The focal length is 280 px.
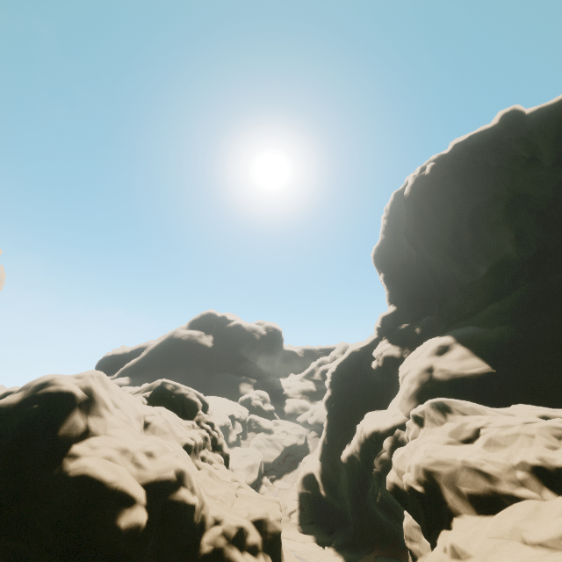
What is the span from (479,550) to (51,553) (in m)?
11.5

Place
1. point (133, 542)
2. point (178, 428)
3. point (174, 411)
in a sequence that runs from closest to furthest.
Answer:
point (133, 542), point (178, 428), point (174, 411)

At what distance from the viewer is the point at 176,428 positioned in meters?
12.5

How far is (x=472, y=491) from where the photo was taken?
10250 millimetres

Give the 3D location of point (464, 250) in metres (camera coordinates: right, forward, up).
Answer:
(22.05, 33.84, 3.65)

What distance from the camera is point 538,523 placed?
8289 mm

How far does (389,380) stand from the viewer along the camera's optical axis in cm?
3294

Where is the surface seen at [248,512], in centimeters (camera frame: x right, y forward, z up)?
(-126, 1071, -882)

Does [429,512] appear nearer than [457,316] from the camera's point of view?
Yes

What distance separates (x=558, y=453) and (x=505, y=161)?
33983 mm

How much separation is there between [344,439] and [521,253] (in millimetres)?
28102

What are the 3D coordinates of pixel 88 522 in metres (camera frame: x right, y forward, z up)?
(-4.50, 6.55, -5.64)

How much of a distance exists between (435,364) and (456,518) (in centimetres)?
1567

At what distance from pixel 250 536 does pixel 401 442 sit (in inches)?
655

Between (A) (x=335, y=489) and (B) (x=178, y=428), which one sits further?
(A) (x=335, y=489)

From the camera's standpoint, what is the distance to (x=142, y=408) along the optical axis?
1136 cm

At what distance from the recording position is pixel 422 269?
37625 millimetres

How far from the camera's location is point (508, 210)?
2966 cm

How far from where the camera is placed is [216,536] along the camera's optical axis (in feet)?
29.6

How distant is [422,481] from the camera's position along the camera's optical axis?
11359mm

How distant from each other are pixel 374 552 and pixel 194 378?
5874 cm

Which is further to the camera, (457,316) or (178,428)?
(457,316)

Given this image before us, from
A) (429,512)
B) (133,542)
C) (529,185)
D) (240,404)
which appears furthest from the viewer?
(240,404)
